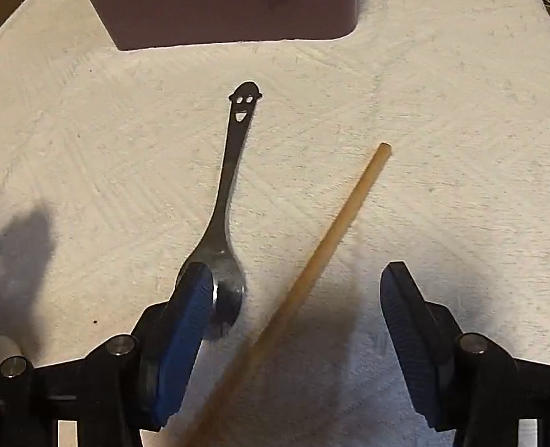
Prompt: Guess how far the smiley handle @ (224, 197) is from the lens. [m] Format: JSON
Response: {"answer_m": 0.171}

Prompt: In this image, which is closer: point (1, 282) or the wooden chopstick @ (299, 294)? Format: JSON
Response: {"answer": "wooden chopstick @ (299, 294)"}

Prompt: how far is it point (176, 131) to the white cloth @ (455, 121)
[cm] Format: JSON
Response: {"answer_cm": 14.3}

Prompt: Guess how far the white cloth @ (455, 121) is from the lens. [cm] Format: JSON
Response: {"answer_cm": 16.6}

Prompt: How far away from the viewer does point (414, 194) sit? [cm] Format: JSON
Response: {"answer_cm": 15.4}

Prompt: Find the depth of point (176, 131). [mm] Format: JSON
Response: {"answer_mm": 197}

